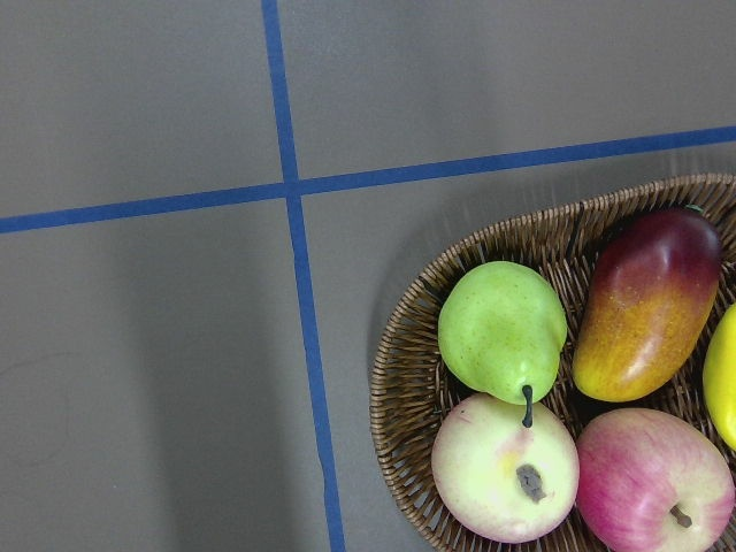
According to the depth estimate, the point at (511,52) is 35.1 cm from the camera.
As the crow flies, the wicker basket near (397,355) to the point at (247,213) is 13.7 cm.
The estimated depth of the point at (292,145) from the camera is 35.3 cm.
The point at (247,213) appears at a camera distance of 35.4 cm.
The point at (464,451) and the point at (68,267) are 28.1 cm apart.
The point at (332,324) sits 35.7 cm from the camera.
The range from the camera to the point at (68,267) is 35.5 cm.
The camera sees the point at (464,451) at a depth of 29.0 cm.
